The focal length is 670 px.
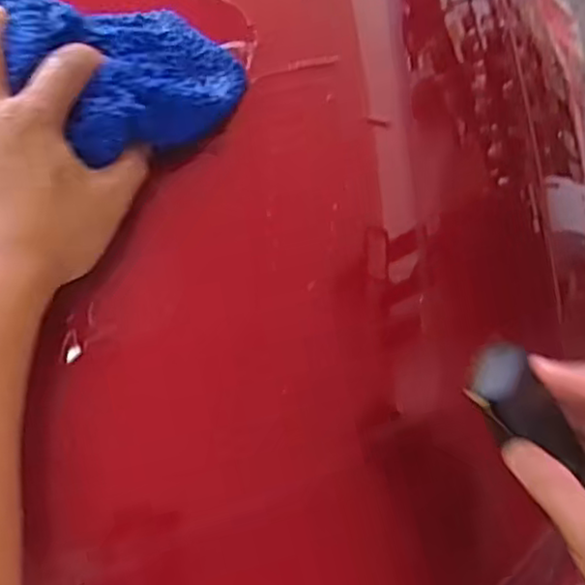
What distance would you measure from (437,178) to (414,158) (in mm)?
45

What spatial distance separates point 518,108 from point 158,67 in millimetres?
501

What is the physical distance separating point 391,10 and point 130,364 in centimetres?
56.0

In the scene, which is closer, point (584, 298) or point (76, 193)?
point (76, 193)

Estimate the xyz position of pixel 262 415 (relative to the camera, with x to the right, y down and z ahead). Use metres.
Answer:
(-0.030, 0.127, 0.677)

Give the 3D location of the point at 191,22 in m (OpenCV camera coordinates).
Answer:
(-0.072, -0.194, 0.529)

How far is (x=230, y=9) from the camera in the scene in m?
0.54

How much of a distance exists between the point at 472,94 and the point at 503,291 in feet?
0.84

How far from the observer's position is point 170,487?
670mm

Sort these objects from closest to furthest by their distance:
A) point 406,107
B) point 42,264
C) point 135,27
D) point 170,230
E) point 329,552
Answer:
1. point 42,264
2. point 135,27
3. point 329,552
4. point 170,230
5. point 406,107

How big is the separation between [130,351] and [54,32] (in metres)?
0.33

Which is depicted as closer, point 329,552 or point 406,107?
point 329,552

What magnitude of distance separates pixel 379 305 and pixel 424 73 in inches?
12.32

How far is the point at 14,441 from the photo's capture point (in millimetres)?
318

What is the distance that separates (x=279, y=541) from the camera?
2.110 feet

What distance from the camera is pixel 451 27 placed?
90.1 cm

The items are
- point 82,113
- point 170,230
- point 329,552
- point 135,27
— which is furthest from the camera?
point 170,230

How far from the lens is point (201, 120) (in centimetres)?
46.5

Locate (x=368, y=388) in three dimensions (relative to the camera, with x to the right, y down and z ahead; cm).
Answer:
(8.2, 10.4, 70.7)

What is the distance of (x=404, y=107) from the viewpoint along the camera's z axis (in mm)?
901

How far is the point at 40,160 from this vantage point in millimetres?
381

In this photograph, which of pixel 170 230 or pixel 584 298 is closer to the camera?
pixel 584 298

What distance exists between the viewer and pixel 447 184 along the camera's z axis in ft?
2.72
